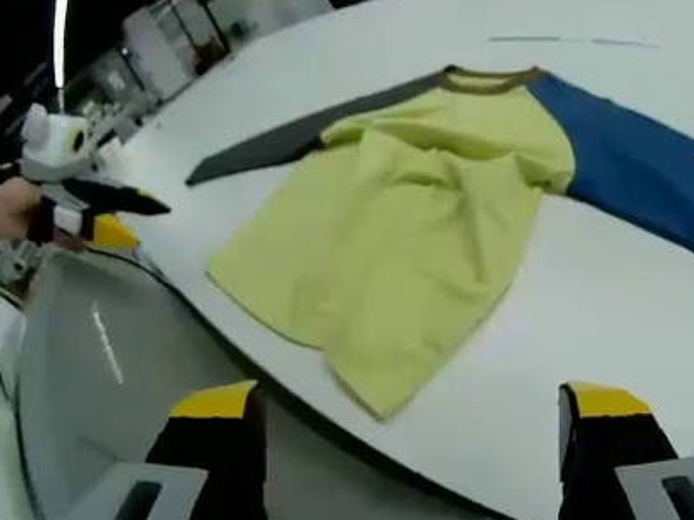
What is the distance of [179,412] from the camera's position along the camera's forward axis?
9.2 cm

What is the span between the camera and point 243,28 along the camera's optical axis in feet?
15.45

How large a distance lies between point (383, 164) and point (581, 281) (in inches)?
8.35

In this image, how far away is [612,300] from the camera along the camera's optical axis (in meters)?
0.17

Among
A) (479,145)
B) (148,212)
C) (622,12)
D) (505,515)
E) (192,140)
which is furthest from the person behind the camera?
(192,140)

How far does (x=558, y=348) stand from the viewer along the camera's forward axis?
0.582 ft

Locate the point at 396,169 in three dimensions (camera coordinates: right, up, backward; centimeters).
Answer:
(4.6, 8.6, -33.6)

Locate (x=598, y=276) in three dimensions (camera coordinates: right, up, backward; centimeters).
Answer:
(15.5, -1.4, -18.9)

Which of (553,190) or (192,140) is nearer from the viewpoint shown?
(553,190)

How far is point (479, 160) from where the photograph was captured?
0.28m

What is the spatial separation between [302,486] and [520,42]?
2.003ft

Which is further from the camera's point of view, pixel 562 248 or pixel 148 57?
pixel 148 57

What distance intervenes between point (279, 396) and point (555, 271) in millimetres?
225

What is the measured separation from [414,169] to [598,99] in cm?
21.2

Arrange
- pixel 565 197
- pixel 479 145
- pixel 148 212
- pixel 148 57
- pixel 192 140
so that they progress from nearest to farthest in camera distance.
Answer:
pixel 565 197 < pixel 479 145 < pixel 148 212 < pixel 192 140 < pixel 148 57

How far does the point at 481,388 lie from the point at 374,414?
0.216ft

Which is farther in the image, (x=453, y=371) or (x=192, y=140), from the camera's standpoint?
(x=192, y=140)

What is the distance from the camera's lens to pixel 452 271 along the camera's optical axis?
0.24m

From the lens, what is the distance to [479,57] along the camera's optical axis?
45.0 cm

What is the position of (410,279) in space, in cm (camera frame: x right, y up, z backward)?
(4.4, -1.4, -25.2)

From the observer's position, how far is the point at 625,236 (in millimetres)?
193

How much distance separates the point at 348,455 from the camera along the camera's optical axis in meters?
0.22

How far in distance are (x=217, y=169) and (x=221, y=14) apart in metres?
5.92
